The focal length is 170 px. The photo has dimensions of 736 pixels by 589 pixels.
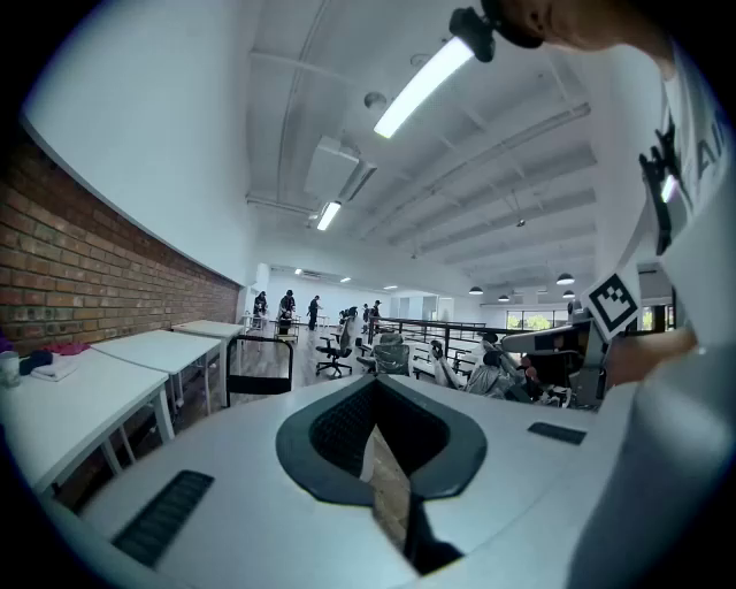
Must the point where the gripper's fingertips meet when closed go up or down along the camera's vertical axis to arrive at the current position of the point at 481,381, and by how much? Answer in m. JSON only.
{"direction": "down", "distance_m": 0.782}

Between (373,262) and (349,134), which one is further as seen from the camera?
(373,262)

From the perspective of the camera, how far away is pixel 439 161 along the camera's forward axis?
2241 mm

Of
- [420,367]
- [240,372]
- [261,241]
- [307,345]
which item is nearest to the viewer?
[240,372]

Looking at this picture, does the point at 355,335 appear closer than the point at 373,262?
Yes

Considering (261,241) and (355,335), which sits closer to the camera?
(355,335)

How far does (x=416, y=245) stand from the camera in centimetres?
547.7

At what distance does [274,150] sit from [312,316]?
14.975 ft

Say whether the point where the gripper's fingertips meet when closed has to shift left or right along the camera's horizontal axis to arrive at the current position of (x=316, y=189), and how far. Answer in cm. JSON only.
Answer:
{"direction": "left", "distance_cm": 80.1}

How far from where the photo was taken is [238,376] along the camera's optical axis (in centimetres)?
103.0

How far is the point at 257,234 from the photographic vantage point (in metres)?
3.71

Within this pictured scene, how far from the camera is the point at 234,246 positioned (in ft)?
7.59

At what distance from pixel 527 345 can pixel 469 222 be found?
16.230ft

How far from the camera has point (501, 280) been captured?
17.706 ft

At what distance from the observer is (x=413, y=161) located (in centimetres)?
232.6

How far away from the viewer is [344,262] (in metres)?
4.88

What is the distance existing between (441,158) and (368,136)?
1.15m

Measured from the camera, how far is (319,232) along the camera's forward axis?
459.5cm

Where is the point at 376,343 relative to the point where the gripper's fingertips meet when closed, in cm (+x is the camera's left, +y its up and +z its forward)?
(-4.8, -68.0, 234.2)

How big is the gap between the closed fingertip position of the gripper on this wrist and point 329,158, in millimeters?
2256

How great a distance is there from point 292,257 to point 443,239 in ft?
14.37

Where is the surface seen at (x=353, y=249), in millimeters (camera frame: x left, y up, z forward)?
(570, 1312, 5044)

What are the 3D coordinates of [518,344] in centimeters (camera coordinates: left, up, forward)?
(-18.8, -6.7, 18.1)

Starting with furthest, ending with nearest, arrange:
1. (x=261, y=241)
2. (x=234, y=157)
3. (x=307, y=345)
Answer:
1. (x=307, y=345)
2. (x=261, y=241)
3. (x=234, y=157)

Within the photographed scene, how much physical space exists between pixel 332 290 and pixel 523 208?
589.6cm

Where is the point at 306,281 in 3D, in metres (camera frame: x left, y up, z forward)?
(2.239, 0.396, 5.621)

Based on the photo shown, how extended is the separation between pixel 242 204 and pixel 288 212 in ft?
2.75
